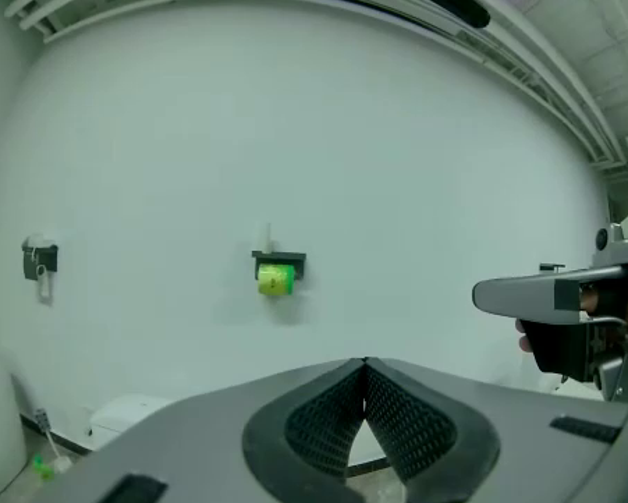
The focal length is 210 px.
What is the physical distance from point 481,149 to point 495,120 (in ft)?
1.16

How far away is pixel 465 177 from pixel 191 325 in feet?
4.58

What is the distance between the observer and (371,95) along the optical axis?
2.740 ft

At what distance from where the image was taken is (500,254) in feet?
2.85

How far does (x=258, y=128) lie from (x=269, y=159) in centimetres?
14.6

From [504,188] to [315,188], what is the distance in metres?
1.12

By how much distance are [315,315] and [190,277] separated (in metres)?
0.48

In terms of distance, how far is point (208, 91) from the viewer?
778 millimetres

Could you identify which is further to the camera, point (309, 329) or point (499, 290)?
point (309, 329)

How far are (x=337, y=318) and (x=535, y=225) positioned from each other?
1451 millimetres

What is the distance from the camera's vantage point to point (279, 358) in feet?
2.49

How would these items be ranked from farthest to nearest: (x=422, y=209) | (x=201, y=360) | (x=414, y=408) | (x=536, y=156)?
(x=536, y=156)
(x=422, y=209)
(x=201, y=360)
(x=414, y=408)

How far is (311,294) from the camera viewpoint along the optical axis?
2.561ft

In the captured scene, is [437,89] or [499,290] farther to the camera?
[437,89]

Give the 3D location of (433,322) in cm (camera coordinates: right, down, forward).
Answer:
(53.0, 33.0, 81.8)

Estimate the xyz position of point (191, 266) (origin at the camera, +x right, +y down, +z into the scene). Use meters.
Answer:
(-0.449, 0.054, 0.750)

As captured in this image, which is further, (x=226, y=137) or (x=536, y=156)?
(x=536, y=156)

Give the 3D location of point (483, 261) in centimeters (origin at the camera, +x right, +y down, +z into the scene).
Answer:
(86.7, 5.1, 85.7)

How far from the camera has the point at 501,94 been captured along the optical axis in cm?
94.1

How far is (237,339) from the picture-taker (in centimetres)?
75.2

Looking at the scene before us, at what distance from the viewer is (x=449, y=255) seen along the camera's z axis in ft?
2.75

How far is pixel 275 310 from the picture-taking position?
76.8cm

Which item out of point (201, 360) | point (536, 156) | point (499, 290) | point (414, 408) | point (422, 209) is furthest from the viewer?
point (536, 156)
